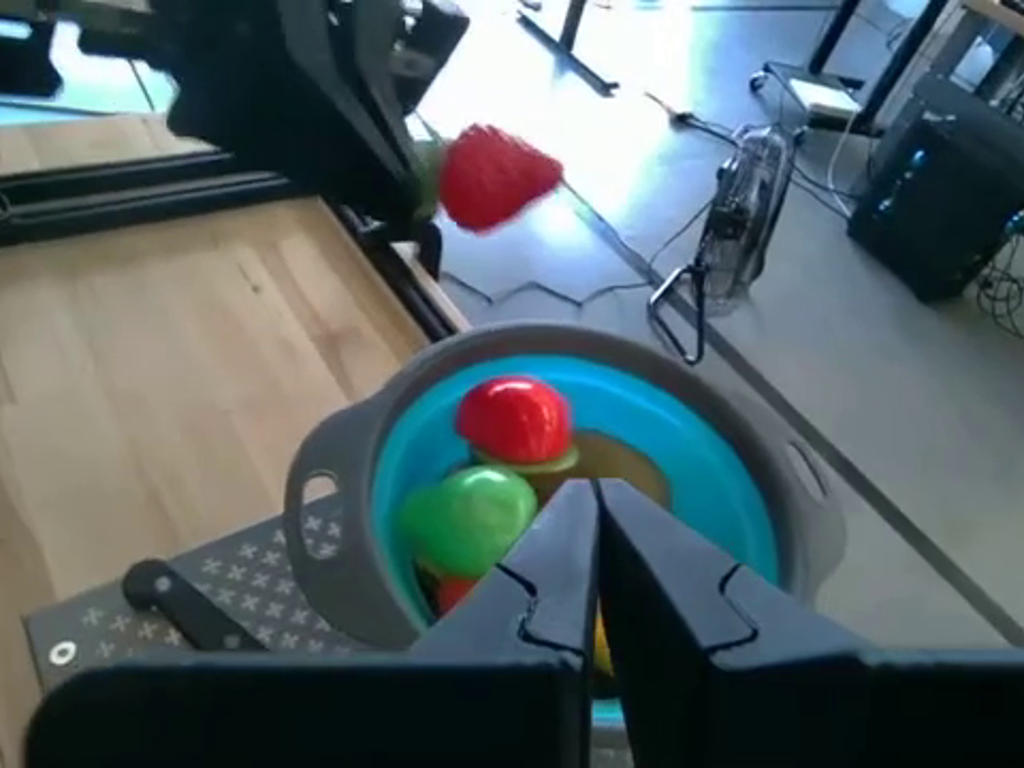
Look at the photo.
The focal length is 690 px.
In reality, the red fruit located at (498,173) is 30 mm wide.
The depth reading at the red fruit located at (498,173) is 191 mm.
